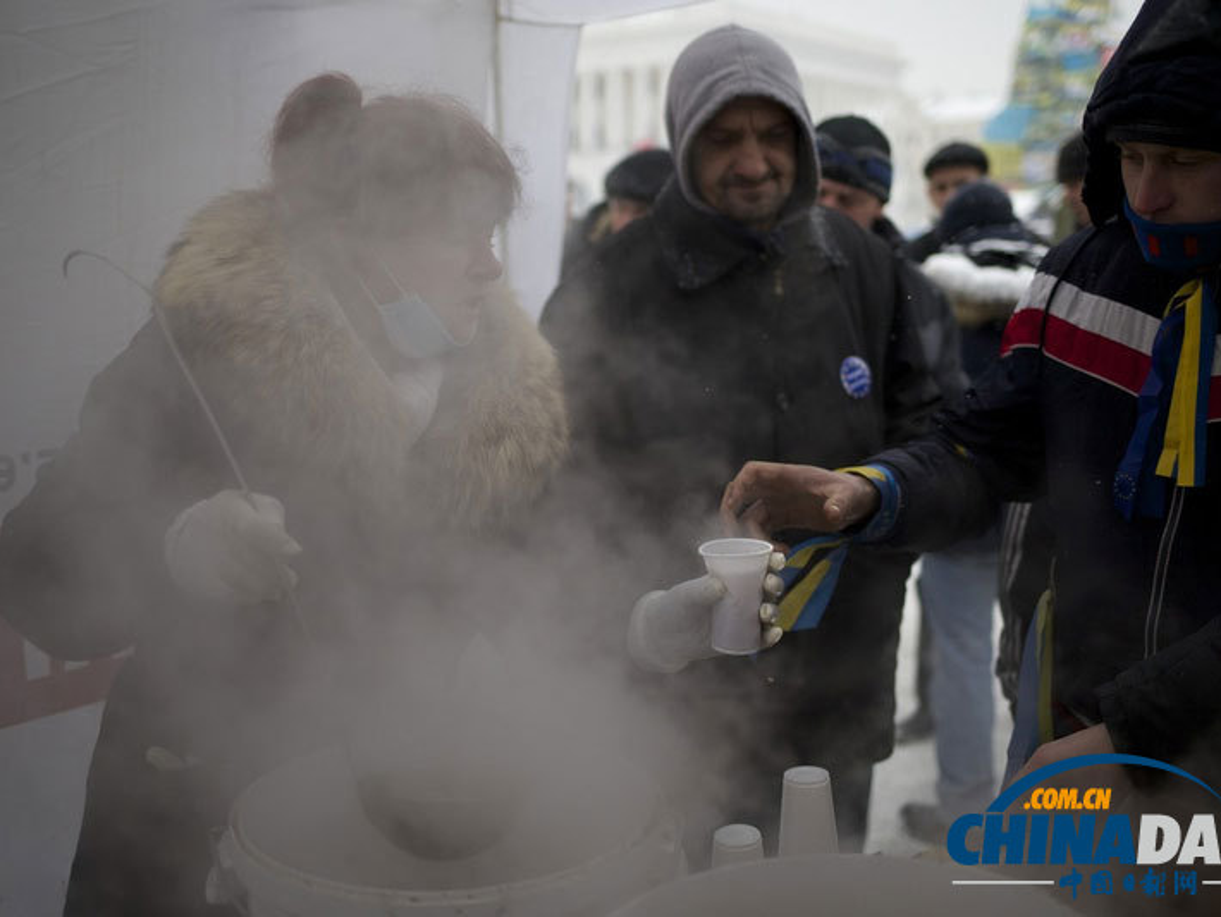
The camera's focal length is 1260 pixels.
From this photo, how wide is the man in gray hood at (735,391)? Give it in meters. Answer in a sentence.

The man in gray hood at (735,391) measures 0.5 m across.

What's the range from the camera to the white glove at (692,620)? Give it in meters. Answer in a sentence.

The white glove at (692,620) lies at roughly 1.3 m from the camera.

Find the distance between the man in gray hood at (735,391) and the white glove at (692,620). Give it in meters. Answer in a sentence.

The estimated distance from the white glove at (692,620) to the man in gray hood at (735,391) is 0.6 m.

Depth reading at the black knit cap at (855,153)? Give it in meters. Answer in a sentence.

The range from the camera to the black knit cap at (855,153) is 2.7 m.

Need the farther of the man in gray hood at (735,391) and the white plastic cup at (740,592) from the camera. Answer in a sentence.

Of the pair the man in gray hood at (735,391) and the white plastic cup at (740,592), the one farther out is the man in gray hood.

